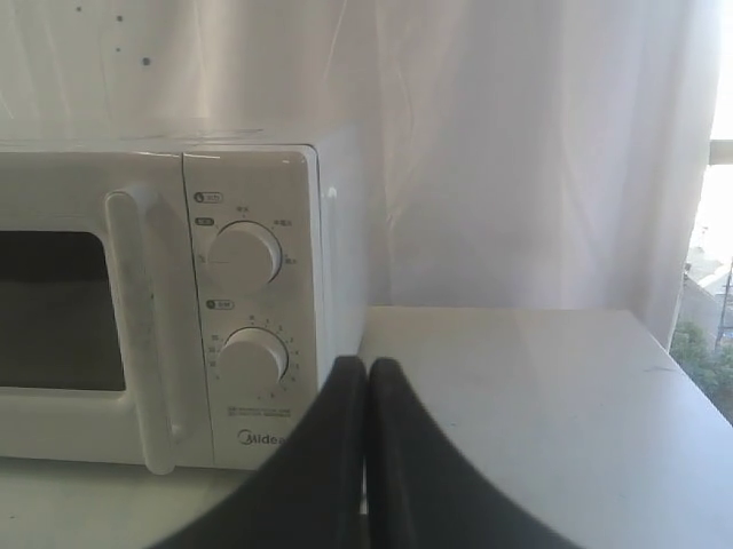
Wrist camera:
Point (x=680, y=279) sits 24.9 inches from the camera.
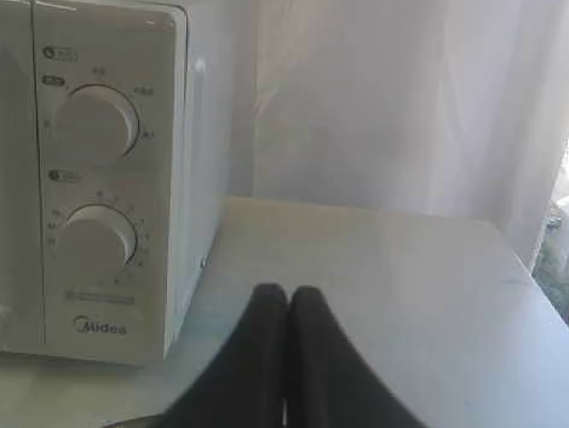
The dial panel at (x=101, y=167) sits 12.9 inches from the camera.
